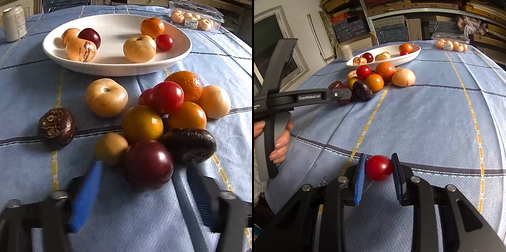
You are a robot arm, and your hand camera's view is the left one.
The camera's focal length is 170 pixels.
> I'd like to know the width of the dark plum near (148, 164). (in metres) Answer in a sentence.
It's about 0.037 m across.
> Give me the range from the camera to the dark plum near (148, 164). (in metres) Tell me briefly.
0.114 m or so.
